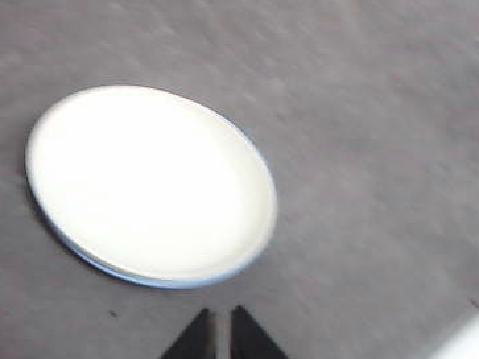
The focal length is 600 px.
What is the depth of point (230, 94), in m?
0.62
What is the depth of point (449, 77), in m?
0.74
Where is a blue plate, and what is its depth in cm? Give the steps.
Position in the image: (168, 281)
Endpoints: (26, 144), (273, 231)
Span in pixels = √((273 - 26)² + (231 - 144)²) = 262 px
Actual span ≈ 21.4 cm
Depth = focal length · actual span / span in pixels = 600 · 21.4 / 262 = 49.0 cm
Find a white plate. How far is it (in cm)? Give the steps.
Position in the image: (151, 182)
Endpoints: (26, 146), (274, 229)
Span in pixels = √((274 - 26)² + (229 - 146)²) = 262 px
Actual span ≈ 21.4 cm
Depth = focal length · actual span / span in pixels = 600 · 21.4 / 262 = 49.0 cm
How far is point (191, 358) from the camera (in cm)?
9.8
